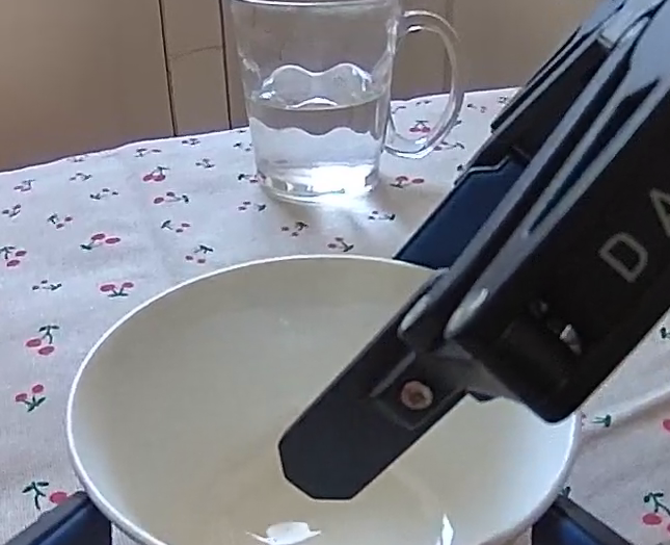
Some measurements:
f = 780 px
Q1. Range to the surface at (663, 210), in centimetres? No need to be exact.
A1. 8 cm

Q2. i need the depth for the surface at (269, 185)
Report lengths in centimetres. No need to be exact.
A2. 38 cm

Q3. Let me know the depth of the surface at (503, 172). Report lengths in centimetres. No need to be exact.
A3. 20 cm

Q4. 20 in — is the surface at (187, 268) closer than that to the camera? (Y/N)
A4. Y

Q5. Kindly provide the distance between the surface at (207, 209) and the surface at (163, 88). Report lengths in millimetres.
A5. 783 mm

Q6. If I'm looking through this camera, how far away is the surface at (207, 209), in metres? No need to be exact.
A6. 0.36 m

